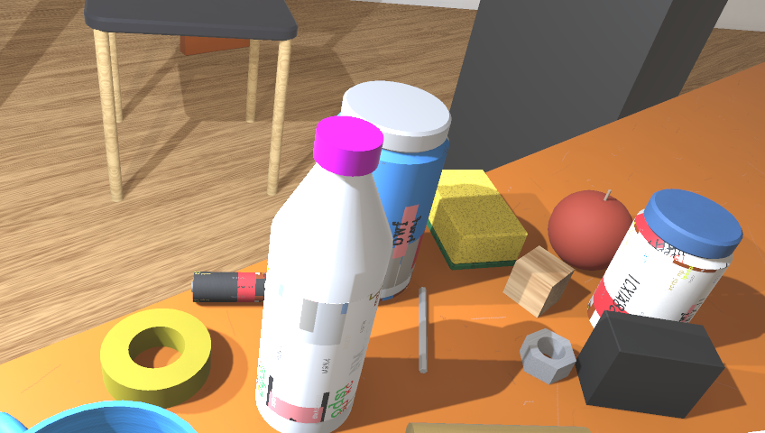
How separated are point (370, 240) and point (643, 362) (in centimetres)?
21.6

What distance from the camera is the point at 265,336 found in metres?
0.33

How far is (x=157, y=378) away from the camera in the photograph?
13.70 inches

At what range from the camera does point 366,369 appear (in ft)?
1.33

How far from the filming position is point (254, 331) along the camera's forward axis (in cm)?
41.2

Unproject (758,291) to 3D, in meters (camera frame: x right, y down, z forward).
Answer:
(0.342, 0.068, 0.555)

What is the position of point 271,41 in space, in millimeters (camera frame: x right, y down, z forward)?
(-437, -690, 2411)

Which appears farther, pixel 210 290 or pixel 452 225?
pixel 452 225

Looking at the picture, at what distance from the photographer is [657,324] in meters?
0.41

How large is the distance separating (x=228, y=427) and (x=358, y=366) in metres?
0.09

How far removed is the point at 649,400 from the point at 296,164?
4.725ft

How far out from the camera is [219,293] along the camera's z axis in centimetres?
41.4

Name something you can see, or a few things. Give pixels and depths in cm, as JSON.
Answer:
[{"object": "bottle", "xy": [324, 282], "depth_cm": 28.1}, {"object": "sponge", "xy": [474, 222], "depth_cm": 49.5}]

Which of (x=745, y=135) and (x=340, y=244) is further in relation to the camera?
(x=745, y=135)

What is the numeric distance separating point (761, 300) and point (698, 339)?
0.19 metres

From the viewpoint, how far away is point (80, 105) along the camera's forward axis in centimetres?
179.3

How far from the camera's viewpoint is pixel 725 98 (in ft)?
3.09

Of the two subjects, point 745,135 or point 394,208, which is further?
point 745,135
